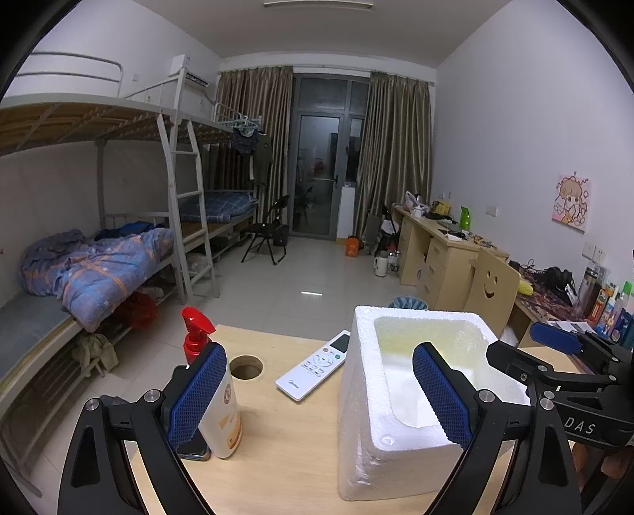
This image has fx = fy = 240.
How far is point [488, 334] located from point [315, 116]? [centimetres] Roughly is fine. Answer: It's about 378 cm.
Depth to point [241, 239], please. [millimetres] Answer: About 3244 mm.
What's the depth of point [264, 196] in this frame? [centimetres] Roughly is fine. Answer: It's about 341 cm away.
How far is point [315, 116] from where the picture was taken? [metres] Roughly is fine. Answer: That's 3.10 m.
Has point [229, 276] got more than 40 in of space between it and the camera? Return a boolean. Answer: true
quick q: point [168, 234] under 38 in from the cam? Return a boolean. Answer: false
